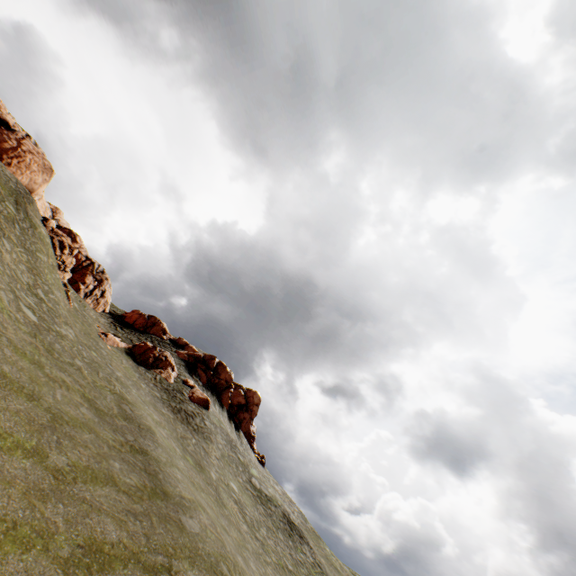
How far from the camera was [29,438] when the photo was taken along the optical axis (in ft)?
30.9

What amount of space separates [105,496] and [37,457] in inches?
104

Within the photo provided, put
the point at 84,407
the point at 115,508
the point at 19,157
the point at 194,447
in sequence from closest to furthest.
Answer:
1. the point at 115,508
2. the point at 84,407
3. the point at 194,447
4. the point at 19,157

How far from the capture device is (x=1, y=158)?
107 ft

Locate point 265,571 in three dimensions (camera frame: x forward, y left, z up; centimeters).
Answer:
(1764, 135, -1734)

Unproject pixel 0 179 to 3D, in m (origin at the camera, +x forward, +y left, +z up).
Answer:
(26.45, 26.41, 9.96)

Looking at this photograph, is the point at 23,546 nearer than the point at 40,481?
Yes

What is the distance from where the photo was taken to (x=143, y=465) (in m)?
13.9

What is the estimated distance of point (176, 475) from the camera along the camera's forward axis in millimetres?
15422

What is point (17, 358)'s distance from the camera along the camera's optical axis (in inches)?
493

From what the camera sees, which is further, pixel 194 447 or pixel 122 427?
pixel 194 447

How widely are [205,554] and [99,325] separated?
32.2m

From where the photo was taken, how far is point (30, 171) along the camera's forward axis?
3547cm

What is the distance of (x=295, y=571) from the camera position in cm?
2194

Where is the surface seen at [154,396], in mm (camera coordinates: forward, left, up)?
(27656, 12834, -10414)

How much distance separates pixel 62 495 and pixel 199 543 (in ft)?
19.6

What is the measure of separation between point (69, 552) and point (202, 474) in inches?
612

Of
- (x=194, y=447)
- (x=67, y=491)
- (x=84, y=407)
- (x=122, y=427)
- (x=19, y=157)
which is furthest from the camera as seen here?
(x=19, y=157)

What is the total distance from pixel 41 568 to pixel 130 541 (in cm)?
341

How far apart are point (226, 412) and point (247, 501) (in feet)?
63.9

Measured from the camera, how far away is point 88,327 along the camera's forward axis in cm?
2895

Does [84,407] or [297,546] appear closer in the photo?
[84,407]

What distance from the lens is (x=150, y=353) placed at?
35.1 m
